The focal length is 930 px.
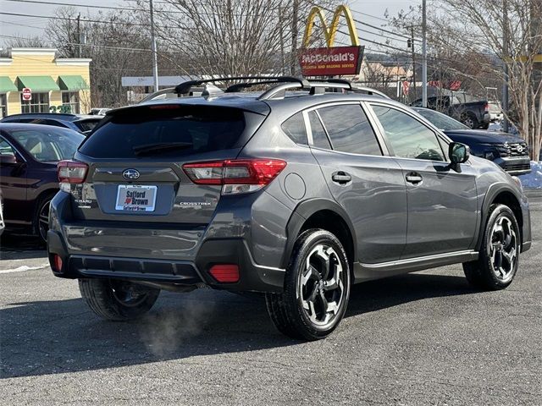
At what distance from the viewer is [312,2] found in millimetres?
20938

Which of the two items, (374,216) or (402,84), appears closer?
(374,216)

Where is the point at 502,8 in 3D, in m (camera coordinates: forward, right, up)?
(21.92, 5.43, 4.58)

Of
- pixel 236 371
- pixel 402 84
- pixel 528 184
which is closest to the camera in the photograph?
pixel 236 371

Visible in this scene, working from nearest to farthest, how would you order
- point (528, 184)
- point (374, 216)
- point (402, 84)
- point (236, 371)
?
1. point (236, 371)
2. point (374, 216)
3. point (528, 184)
4. point (402, 84)

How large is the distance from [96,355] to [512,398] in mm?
2587

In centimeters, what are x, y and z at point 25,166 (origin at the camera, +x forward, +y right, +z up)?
(1139, -299, 45)

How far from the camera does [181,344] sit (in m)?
6.18

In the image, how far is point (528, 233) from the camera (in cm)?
852

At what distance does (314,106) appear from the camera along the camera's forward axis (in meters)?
6.59

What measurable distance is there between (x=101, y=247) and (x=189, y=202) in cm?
71

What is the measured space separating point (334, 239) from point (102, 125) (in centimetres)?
182

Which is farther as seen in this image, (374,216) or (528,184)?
(528,184)

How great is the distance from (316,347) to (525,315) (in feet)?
5.95

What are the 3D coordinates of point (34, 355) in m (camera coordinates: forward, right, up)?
(5.96, -1.51, -0.97)

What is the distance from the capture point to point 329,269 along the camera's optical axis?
20.7 feet

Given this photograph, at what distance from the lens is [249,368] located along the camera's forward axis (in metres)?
5.55

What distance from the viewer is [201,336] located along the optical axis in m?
6.43

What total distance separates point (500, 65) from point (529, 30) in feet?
7.39

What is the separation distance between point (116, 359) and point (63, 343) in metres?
0.63

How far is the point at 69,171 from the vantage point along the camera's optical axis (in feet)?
21.1

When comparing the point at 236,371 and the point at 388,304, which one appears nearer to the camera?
the point at 236,371

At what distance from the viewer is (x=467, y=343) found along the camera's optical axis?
6.09 metres
